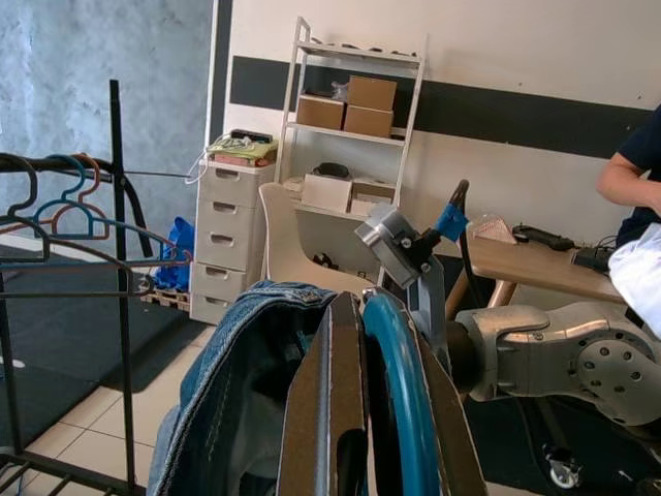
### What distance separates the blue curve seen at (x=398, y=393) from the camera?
approx. 6.6 cm

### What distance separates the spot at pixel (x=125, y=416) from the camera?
approx. 86.4 cm

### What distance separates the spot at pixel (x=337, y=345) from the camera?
approx. 8.0 cm

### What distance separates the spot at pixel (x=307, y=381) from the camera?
approx. 7.4 cm

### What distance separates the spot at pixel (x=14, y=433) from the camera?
approx. 89.7 cm

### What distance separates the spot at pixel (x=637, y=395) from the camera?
approx. 26.9 cm

